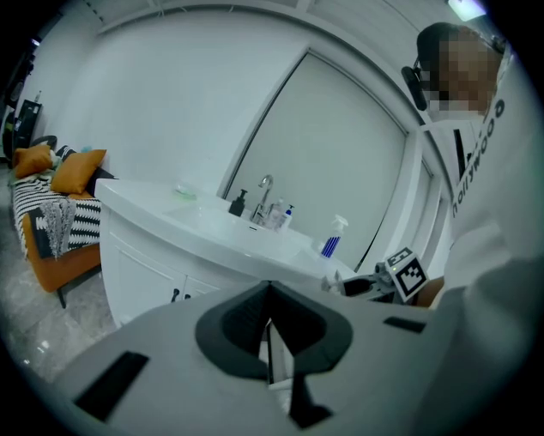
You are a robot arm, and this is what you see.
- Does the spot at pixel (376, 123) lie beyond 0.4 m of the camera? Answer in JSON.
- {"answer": true}
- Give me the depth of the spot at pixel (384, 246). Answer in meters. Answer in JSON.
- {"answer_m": 1.088}
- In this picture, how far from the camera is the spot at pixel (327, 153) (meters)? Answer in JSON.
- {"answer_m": 0.960}
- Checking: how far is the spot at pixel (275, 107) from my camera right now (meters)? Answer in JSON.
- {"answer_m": 0.828}
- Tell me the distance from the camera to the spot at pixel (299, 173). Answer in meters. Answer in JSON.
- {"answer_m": 0.951}
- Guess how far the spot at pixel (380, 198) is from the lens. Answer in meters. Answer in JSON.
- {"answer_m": 1.143}
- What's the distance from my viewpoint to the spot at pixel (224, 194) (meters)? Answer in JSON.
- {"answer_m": 0.884}
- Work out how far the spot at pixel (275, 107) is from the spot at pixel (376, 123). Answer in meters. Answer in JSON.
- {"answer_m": 1.132}
